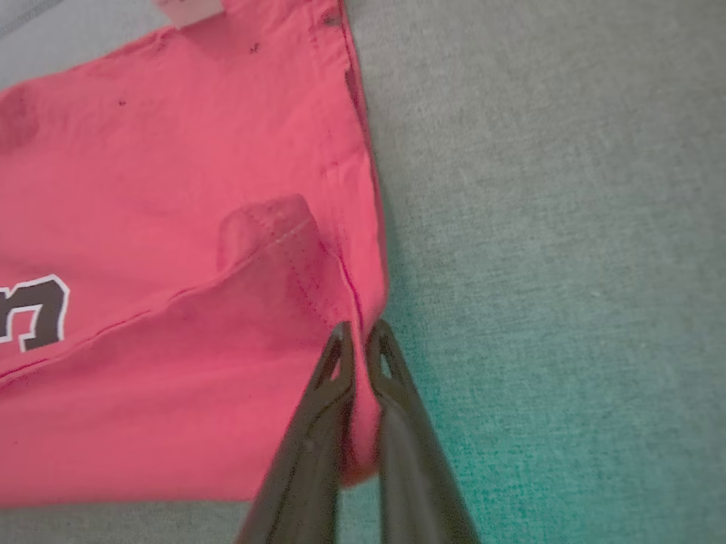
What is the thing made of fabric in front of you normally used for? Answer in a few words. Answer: Wearing as clothing
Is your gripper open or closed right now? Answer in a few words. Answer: Closed, pinching the fabric
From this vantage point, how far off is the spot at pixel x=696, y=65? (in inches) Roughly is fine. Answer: 5 inches
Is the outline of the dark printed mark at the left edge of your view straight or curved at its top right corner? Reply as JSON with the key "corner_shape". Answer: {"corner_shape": "curved"}
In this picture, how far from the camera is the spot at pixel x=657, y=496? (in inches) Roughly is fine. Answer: 4 inches
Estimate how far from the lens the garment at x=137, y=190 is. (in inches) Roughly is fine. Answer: 7 inches
